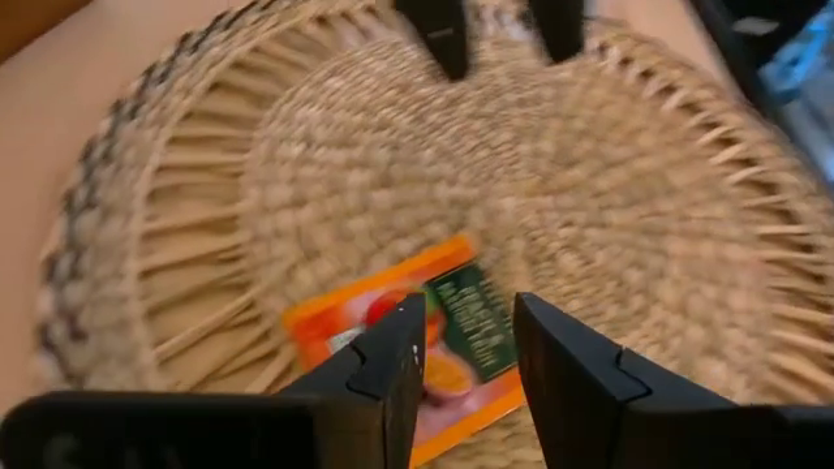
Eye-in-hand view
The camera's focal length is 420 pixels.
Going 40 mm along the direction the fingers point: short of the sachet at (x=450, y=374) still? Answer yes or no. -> no
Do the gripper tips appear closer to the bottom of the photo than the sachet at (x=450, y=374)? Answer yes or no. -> no
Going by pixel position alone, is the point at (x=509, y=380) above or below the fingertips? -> below
